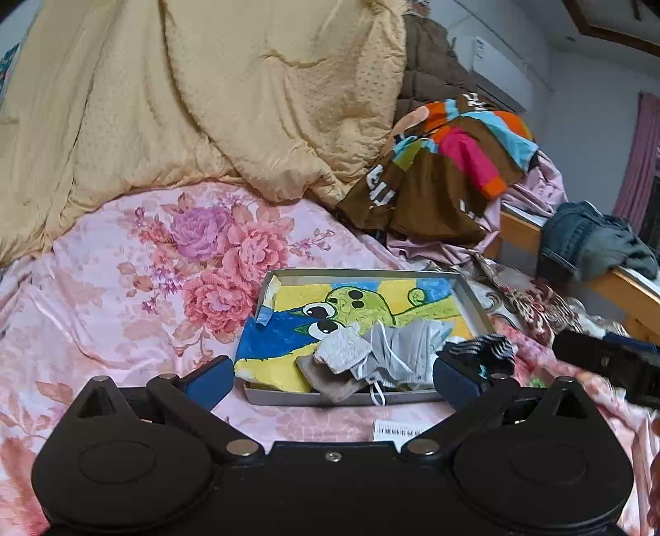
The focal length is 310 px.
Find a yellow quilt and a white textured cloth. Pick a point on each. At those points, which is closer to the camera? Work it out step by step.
Yellow quilt: at (206, 103), depth: about 62.5 cm
White textured cloth: at (340, 349), depth: about 36.7 cm
Compare the depths: 36.7 < 62.5
Closer: white textured cloth
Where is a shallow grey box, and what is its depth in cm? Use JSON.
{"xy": [363, 273], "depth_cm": 54.8}
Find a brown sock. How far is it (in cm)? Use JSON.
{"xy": [326, 377], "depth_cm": 35.5}
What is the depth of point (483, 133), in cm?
57.4
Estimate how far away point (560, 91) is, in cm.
184.6
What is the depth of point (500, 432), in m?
0.059
